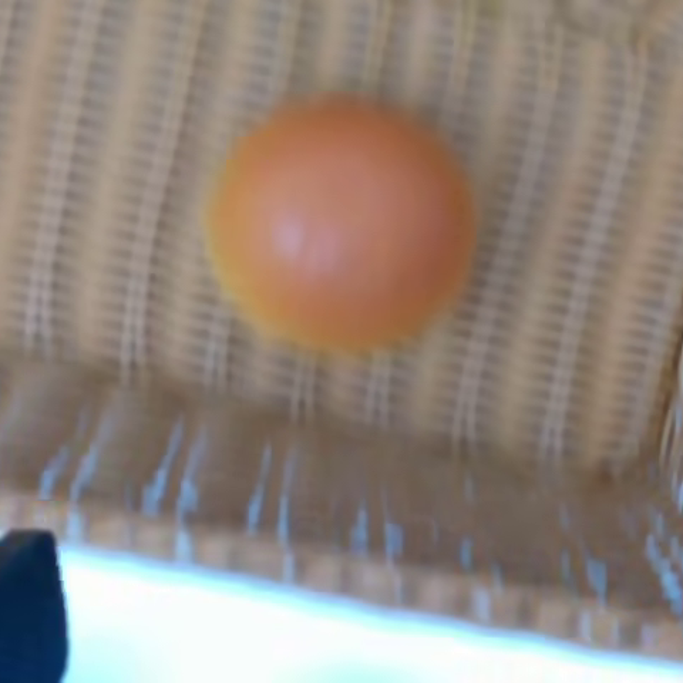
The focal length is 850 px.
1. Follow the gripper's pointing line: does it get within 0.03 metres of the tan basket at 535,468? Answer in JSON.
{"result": false}
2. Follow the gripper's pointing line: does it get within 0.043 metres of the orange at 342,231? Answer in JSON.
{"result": true}
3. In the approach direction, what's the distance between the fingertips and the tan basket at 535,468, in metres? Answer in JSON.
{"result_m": 0.111}
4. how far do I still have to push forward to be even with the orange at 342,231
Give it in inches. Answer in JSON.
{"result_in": 3.5}
